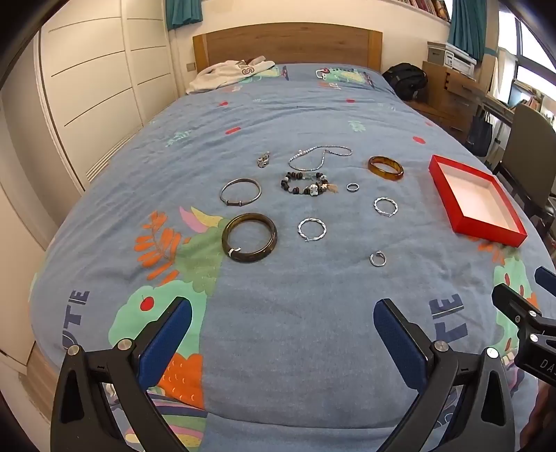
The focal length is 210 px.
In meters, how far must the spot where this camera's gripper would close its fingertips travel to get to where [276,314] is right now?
0.101

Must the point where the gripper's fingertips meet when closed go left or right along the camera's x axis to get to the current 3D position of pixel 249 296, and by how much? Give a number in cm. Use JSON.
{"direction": "left", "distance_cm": 3.7}

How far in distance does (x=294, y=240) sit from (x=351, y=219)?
3.50 inches

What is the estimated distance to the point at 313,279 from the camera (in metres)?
0.245

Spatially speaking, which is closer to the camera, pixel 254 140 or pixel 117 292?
pixel 117 292

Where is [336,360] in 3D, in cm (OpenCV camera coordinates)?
(5.4, 12.3, 18.3)

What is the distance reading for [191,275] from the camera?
0.254 meters

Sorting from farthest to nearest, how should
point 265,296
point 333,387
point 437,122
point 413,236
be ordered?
point 437,122 → point 413,236 → point 265,296 → point 333,387

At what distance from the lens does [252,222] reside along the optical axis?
30.5cm

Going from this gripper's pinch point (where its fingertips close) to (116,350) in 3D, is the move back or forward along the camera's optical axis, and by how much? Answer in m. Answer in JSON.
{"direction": "back", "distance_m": 0.076}

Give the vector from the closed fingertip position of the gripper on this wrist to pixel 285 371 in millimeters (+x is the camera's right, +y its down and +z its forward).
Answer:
(3, 96, 50)

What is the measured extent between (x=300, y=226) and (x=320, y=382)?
7.95 inches

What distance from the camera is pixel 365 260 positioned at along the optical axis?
0.837ft

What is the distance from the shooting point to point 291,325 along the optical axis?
0.210 metres

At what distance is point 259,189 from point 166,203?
0.172m

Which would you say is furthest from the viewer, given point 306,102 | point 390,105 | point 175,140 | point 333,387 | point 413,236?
point 390,105

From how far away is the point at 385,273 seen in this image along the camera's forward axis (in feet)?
0.790

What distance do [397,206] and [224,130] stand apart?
1.591ft

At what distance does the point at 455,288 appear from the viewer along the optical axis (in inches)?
8.46

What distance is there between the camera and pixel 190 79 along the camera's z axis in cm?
143.1

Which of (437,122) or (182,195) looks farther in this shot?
(437,122)

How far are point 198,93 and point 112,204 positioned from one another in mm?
1082

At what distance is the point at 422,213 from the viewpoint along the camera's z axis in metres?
0.295

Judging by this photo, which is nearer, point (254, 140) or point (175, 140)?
point (254, 140)

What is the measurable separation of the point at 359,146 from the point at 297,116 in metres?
0.251

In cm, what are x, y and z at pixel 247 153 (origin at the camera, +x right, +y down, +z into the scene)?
(-7.5, -18.1, 43.2)

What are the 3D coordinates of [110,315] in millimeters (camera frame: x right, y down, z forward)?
(-243, 110, 216)
